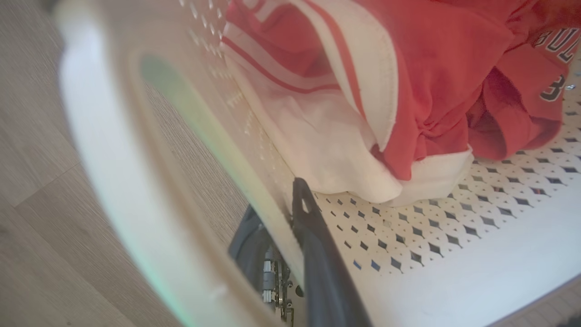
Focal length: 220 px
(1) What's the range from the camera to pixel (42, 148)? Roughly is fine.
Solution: 37 cm
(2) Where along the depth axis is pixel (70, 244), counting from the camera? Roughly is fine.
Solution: 43 cm
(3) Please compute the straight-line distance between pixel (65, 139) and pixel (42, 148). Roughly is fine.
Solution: 5 cm
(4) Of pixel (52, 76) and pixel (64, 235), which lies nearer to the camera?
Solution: pixel (52, 76)
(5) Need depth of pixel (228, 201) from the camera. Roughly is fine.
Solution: 43 cm
